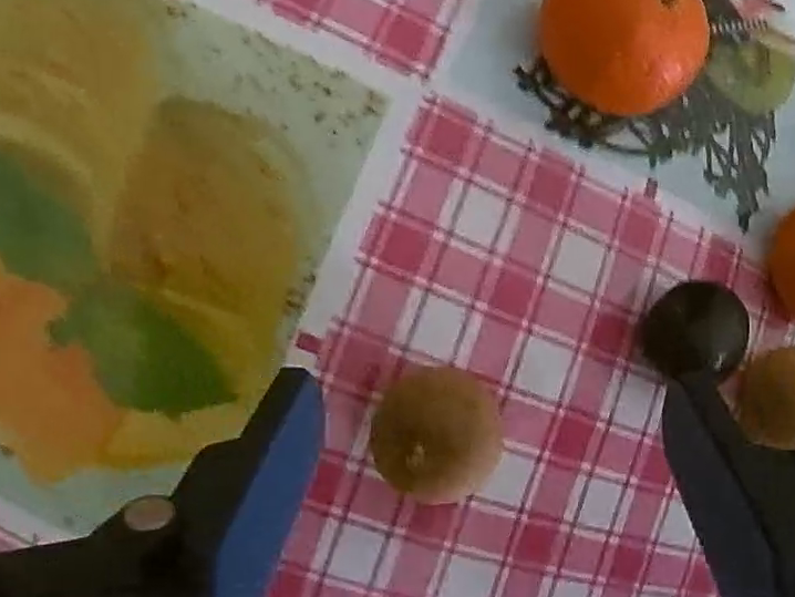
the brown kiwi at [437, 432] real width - 0.025 m
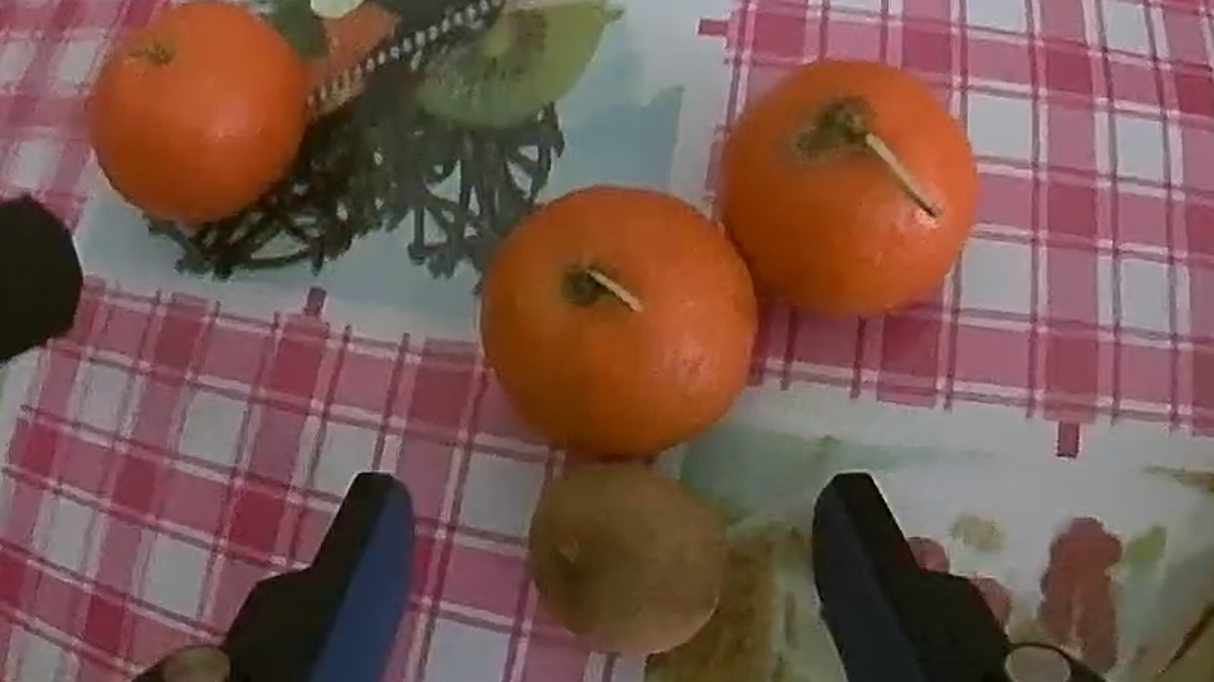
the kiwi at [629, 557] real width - 0.025 m
